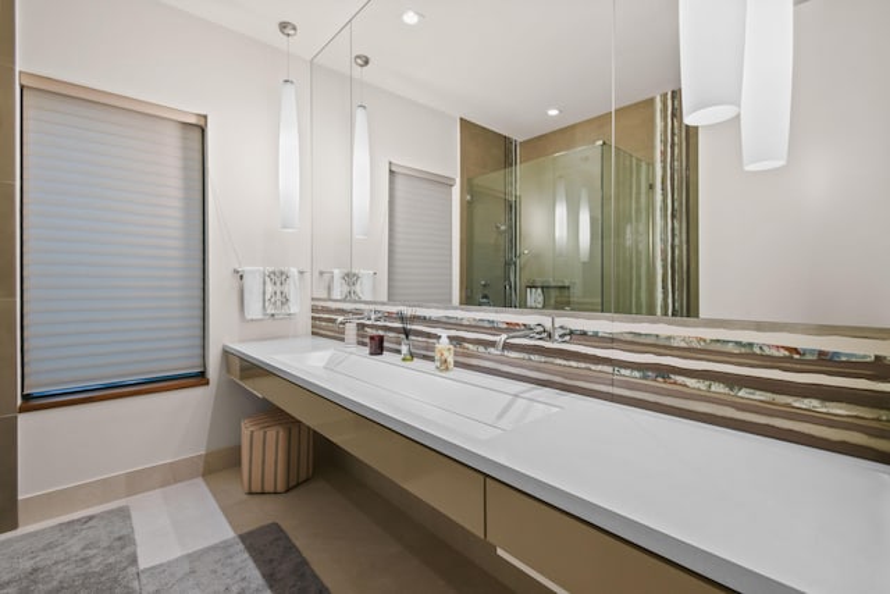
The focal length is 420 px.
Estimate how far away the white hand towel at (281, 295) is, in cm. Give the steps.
Opposite edges: (281, 268), (281, 316)
True size ≈ 28.8 cm
Apparent size = 316 - 268 = 48 px
Depth = focal length * true size / apparent size = 420 * 28.8 / 48 = 252.0 cm
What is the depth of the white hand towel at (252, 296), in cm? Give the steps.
Opposite edges: (251, 267), (253, 320)
True size ≈ 30.4 cm
Apparent size = sqrt((253 - 251)^2 + (320 - 267)^2) = 53 px
Depth = focal length * true size / apparent size = 420 * 30.4 / 53 = 240.9 cm
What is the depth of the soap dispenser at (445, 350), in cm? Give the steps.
Opposite edges: (444, 334), (444, 371)
True size ≈ 14.2 cm
Apparent size = 371 - 334 = 37 px
Depth = focal length * true size / apparent size = 420 * 14.2 / 37 = 161.2 cm
